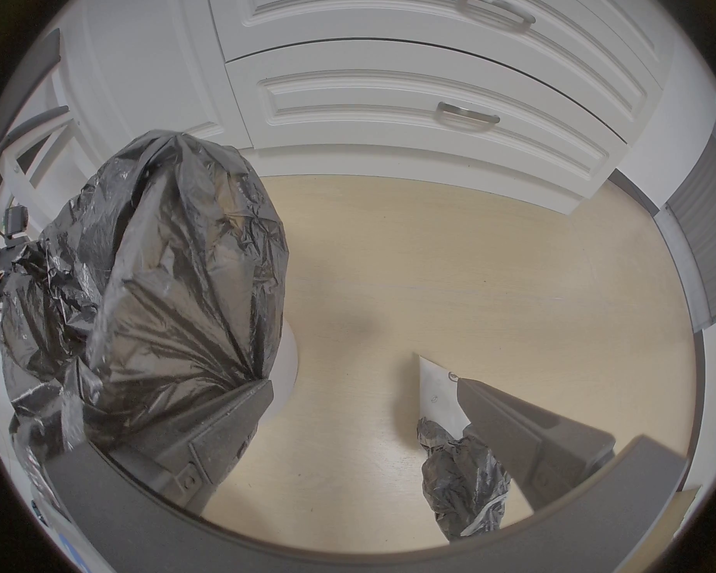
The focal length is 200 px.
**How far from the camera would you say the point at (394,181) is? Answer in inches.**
~15.5 in

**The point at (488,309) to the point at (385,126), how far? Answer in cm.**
~34.6 cm

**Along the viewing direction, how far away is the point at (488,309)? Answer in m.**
~0.275 m

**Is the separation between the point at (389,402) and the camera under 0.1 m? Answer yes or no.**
No

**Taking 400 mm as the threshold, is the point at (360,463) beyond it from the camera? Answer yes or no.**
No

